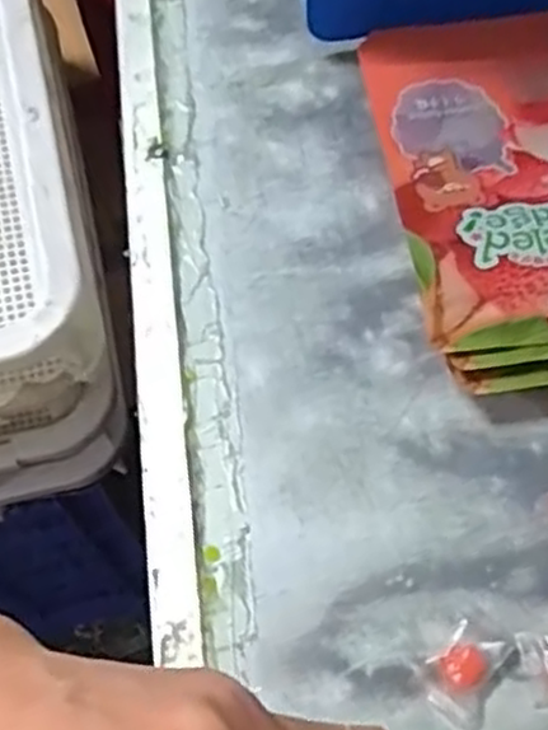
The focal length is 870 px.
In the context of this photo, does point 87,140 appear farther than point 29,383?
Yes

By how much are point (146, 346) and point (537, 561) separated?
24.7 centimetres

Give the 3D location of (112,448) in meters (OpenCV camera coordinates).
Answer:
(-0.118, 0.062, 0.644)

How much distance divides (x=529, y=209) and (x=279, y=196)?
155 mm

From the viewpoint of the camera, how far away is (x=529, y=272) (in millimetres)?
477

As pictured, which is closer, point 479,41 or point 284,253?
point 284,253

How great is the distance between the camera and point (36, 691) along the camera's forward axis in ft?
0.662

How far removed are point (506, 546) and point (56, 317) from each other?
0.890 feet

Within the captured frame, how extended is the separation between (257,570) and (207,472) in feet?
0.201

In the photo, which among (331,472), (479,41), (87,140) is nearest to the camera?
(331,472)

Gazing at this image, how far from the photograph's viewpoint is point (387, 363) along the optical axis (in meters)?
0.499

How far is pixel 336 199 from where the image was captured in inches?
22.02

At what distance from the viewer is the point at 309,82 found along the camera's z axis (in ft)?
1.988

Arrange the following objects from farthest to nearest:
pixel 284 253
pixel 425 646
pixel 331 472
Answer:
pixel 284 253
pixel 331 472
pixel 425 646

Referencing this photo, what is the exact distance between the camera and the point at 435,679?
16.05 inches

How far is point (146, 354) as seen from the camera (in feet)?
1.653

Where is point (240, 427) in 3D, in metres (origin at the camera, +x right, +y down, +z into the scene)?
(-0.018, 0.036, 0.484)

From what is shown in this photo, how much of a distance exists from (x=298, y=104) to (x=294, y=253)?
0.120 metres

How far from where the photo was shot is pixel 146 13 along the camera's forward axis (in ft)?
2.092

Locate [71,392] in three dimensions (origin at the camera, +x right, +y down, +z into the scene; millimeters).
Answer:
(-133, 19, 585)

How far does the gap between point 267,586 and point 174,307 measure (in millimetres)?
179

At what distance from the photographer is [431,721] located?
40.7cm

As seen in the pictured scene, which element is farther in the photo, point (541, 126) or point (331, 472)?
point (541, 126)
